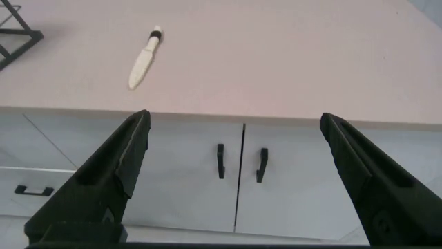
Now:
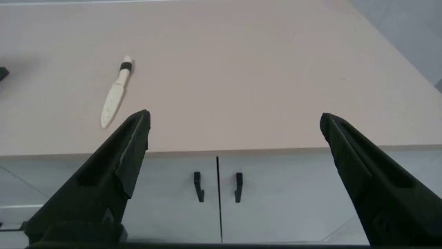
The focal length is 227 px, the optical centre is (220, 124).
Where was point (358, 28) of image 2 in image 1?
[400, 9]
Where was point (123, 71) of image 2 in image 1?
[152, 39]
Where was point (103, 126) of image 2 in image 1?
[131, 87]
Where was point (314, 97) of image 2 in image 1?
[351, 73]
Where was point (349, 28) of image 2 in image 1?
[390, 9]
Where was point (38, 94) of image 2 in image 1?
[69, 55]
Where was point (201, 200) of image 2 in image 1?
[221, 176]
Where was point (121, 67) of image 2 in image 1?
[151, 35]
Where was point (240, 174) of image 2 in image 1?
[265, 150]
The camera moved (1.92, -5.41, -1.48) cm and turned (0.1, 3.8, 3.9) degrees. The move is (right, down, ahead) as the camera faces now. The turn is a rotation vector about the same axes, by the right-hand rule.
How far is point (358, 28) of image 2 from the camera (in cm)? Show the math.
Same point in image 1: (400, 9)
Lens distortion: small
Without the rotation = (400, 9) rotated by (-0.1, -3.8, -3.9) degrees = (369, 4)
Shift in y = 4 − 28 = -24 px
Pixels from centre = 4 − 124 = -120 px
Depth = (focal length × move down − pixels from centre × move ahead) / shift = (227 × (-5.41) − (-120) × (-1.48)) / (-24) = (-1228.07 − 177.6) / (-24) = -1405.67 / (-24) = 58.6 cm
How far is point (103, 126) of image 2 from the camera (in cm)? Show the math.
Same point in image 1: (131, 87)
Lens distortion: small
Without the rotation = (131, 87) rotated by (-0.1, -3.8, -3.9) degrees = (111, 93)
Shift in y = 93 − 126 = -33 px
Pixels from centre = 93 − 124 = -31 px
Depth = (focal length × move down − pixels from centre × move ahead) / shift = (227 × (-5.41) − (-31) × (-1.48)) / (-33) = (-1228.07 − 45.88) / (-33) = -1273.95 / (-33) = 38.6 cm
